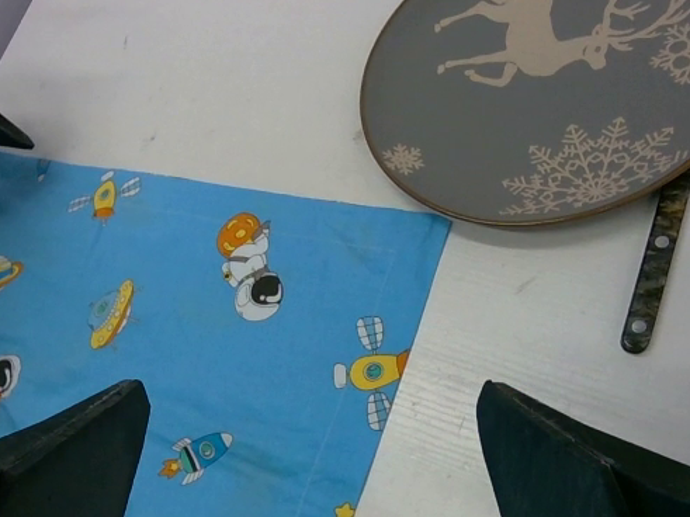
Looking down the gripper's axis, how far ahead of the tips is the grey plate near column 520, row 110?
224 mm.
Exercise: find the lateral displacement from the fingertips to the knife handle.
Right 185 mm.
tcp to the knife handle along the approach axis, how far
148 mm.
